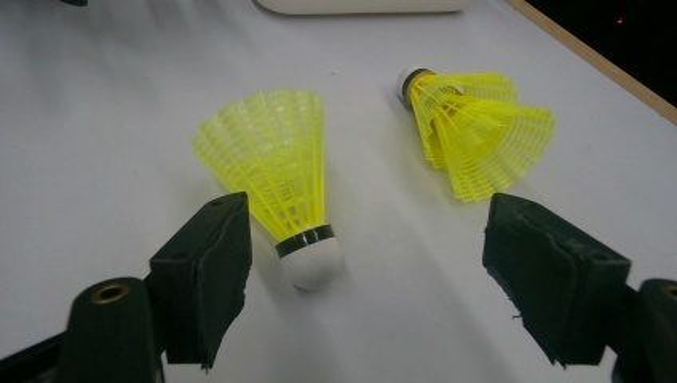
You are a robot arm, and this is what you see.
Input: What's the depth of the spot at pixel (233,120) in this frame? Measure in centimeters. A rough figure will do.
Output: 14 centimetres.
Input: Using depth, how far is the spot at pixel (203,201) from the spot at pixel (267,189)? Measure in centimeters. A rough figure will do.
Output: 5 centimetres.
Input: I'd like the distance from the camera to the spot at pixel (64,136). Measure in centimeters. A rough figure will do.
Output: 18 centimetres.
